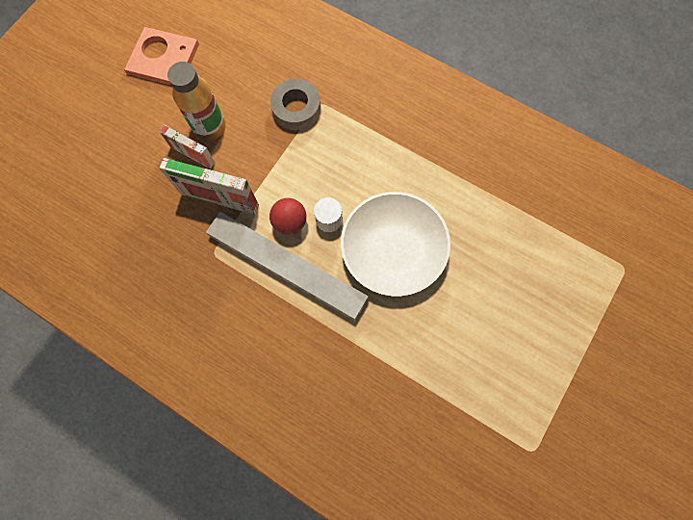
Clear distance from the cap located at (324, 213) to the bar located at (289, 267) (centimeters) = 4.4 cm
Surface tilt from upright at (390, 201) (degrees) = 42 deg
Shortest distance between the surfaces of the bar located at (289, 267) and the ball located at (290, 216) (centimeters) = 1.2 cm
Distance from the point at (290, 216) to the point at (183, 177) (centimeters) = 12.4 cm
